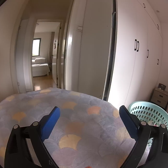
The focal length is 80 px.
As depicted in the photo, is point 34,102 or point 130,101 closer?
point 34,102

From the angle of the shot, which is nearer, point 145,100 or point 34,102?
point 34,102

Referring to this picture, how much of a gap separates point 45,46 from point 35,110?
17.915 feet

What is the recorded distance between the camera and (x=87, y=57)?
2.837 ft

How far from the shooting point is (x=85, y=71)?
3.086 ft

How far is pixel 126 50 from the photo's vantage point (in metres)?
0.57

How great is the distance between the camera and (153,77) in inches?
47.87

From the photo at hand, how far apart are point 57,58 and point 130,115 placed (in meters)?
2.44

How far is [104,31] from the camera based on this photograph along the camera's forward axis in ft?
1.83

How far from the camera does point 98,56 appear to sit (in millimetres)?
684

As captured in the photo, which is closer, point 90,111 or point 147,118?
point 90,111

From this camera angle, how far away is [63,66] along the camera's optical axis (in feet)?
3.42

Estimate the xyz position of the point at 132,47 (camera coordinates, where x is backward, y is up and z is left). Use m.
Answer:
(-0.608, 0.355, -0.464)

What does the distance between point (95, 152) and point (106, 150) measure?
2.7cm

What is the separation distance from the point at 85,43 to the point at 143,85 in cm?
108.9

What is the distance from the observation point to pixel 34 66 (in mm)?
3150

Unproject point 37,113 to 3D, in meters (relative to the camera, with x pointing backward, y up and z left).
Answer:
(-0.225, -0.098, 0.161)
